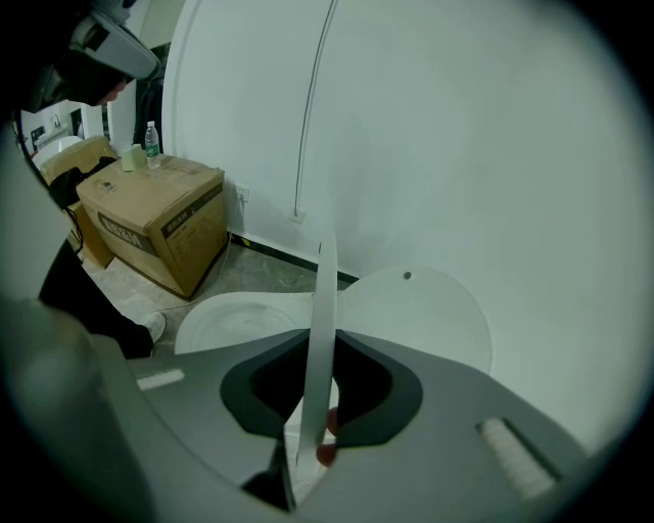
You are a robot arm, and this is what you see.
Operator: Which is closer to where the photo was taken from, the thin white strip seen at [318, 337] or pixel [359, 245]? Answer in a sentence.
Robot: Of pixel [359, 245] and the thin white strip seen at [318, 337], the one nearer the lens is the thin white strip seen at [318, 337].
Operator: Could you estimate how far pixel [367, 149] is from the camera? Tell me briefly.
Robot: Along the camera's viewing axis, pixel [367, 149] is 564 millimetres out.
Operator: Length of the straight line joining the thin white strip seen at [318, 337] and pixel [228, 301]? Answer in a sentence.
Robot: The distance separating the thin white strip seen at [318, 337] and pixel [228, 301] is roughly 463 millimetres.
